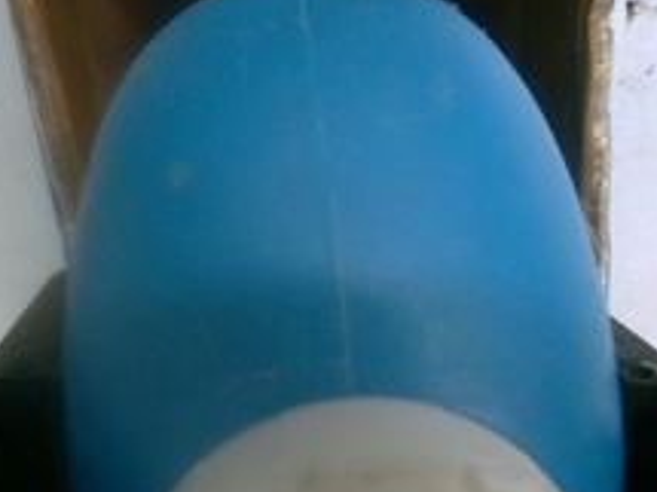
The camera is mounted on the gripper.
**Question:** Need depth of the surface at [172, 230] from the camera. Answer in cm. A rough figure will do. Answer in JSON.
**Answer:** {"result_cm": 7}

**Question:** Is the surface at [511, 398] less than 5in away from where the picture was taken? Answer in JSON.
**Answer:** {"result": true}

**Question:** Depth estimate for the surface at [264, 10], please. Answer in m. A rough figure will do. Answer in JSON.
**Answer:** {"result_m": 0.08}

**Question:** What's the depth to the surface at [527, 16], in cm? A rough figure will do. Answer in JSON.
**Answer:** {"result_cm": 14}

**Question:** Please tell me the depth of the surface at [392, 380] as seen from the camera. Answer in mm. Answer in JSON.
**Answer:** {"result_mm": 67}

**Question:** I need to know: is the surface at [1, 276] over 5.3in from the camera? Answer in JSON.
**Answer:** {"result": true}

